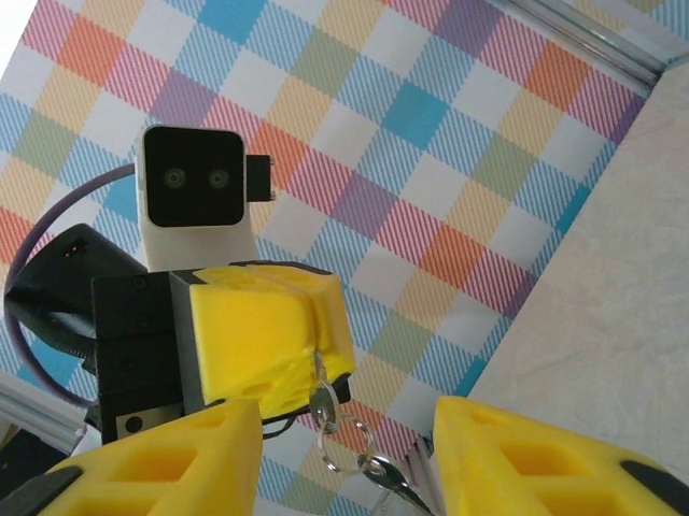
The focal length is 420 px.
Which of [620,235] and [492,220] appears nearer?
[620,235]

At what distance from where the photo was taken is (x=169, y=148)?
17.4 cm

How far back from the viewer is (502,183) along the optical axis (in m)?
0.722

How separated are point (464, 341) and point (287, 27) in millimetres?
613

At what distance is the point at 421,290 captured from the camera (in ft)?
2.415

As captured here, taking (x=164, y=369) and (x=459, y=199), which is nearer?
(x=164, y=369)

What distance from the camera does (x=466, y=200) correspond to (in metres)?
0.724

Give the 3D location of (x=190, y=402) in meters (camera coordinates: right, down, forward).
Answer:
(-0.049, 0.047, 0.137)

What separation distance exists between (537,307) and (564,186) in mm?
243

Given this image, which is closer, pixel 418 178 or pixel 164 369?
pixel 164 369

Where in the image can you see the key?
(322, 400)

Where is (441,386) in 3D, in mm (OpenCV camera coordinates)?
(183, 227, 753)

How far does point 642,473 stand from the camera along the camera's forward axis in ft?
0.199

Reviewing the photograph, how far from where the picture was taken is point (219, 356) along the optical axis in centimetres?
11.6

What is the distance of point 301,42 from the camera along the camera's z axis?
0.697m

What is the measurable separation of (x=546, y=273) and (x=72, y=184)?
788 millimetres

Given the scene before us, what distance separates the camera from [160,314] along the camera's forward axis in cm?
16.5

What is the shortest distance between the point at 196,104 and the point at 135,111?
104mm
